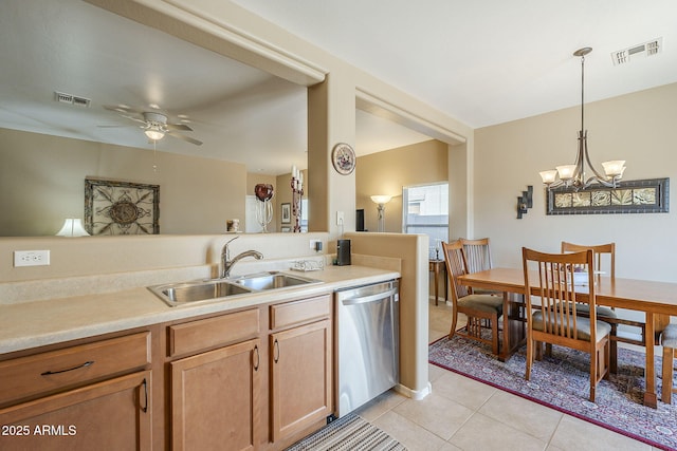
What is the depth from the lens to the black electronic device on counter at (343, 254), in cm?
250.8
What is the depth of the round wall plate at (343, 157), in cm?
272.5
